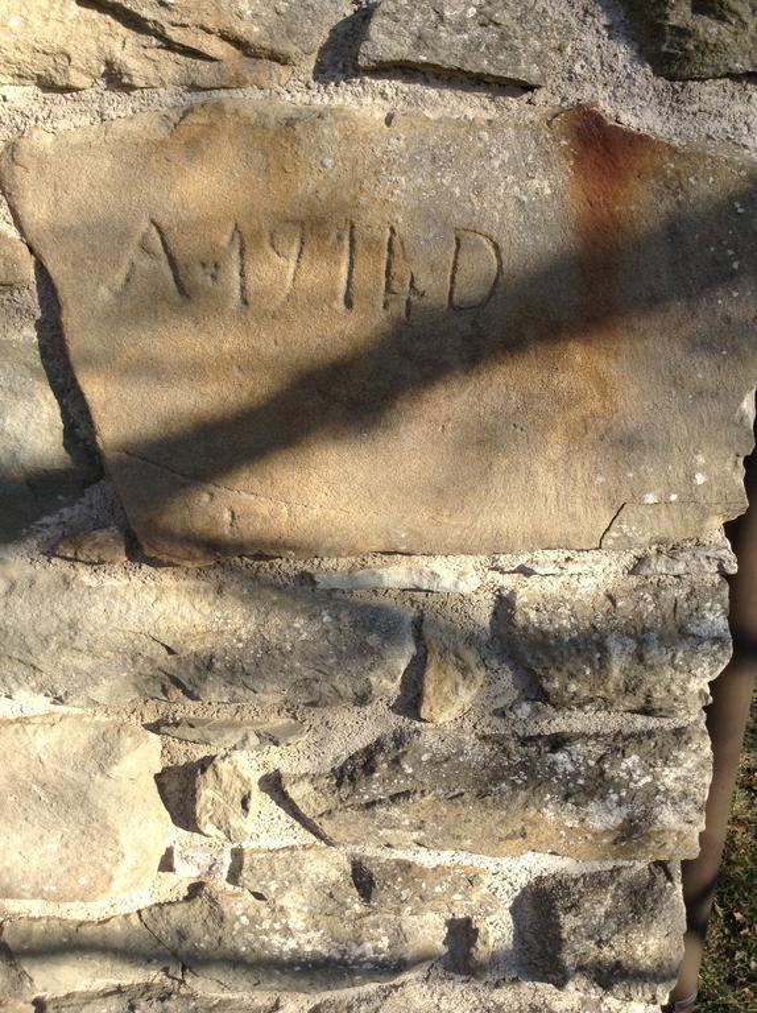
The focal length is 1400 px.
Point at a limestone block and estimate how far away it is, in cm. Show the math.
Position in the image: (516, 794)
Edge pixels: (286, 794), (706, 790)
Apparent size = sqrt((706 - 286)^2 + (794 - 790)^2) = 420 px
Physical size: about 31.0 cm
Distance from the camera = focal length * physical size / apparent size = 1400 * 31.0 / 420 = 103.3 cm
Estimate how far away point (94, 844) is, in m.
1.050
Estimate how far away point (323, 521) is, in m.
0.956
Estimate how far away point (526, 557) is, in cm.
98.1
